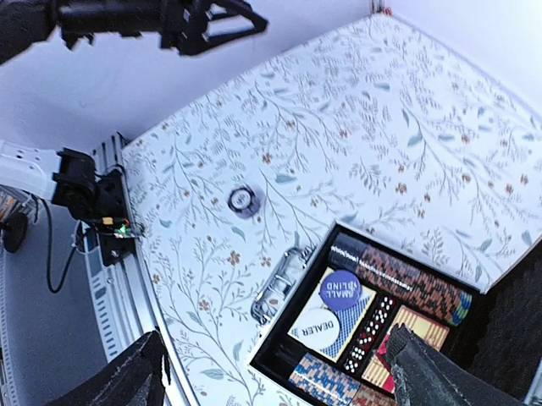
Fill the blank with left or right so the sentence is incorrect for the camera view: 'The gripper is not to the ___ of the red deck at (391, 349).'

Left.

If the camera may only move in a straight line, which of the red deck at (391, 349) or the blue deck at (346, 330) is the shorter trip to bump?

The red deck.

Suppose the red deck at (391, 349) moved straight down the image without any sideways drift. Would it end up in the right half of the frame?

Yes.

